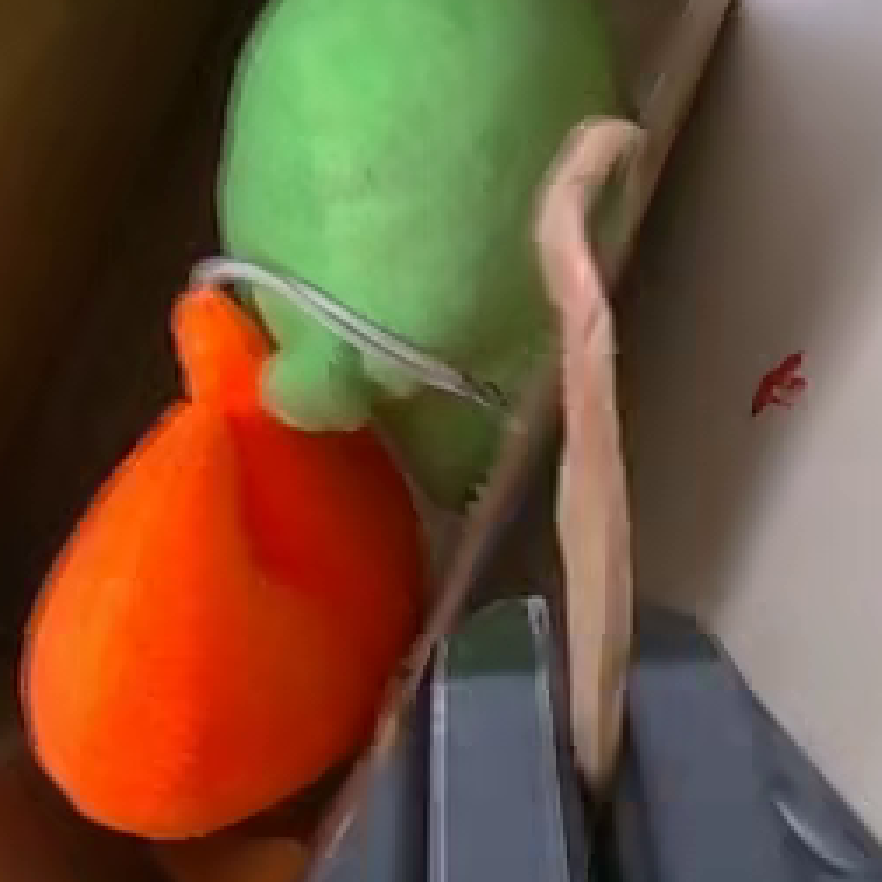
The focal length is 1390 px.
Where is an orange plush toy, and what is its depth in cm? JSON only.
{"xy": [236, 593], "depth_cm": 18.7}
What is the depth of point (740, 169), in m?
0.241
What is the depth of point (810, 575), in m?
0.185
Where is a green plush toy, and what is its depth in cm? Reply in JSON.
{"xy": [428, 50], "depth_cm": 18.3}
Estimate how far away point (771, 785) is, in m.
0.069
